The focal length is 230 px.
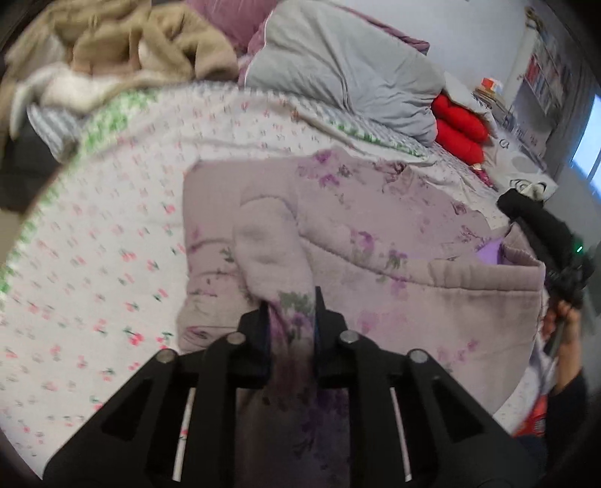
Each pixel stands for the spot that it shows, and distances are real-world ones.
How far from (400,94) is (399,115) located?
0.121m

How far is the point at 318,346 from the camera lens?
0.080m

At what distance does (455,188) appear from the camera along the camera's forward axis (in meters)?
0.534

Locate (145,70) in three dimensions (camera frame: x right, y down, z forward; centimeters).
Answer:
(-43.2, -49.3, 44.4)

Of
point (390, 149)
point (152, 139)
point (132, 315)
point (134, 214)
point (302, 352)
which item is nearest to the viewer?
point (302, 352)

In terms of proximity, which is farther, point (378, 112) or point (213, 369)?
point (378, 112)

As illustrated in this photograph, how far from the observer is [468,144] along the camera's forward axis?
75.9cm

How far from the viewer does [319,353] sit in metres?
0.075

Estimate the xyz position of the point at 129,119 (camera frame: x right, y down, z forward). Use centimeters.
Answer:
(-30.7, -22.4, 31.8)

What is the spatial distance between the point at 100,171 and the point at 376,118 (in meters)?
0.750

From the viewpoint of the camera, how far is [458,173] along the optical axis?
2.128ft

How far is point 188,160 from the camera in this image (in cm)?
31.8

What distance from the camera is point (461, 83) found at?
0.729 metres

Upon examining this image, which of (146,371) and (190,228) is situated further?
(190,228)

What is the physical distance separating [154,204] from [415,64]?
1061 millimetres

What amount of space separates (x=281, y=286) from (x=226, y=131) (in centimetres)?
35.6

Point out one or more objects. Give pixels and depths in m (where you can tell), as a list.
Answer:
- red cushions (456, 134): 0.768 m
- grey duvet (337, 64): 0.571 m
- lilac floral padded garment (376, 263)
- cherry-print sheet (113, 232): 0.203 m
- beige fleece robe (150, 44)

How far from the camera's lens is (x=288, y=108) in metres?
0.398
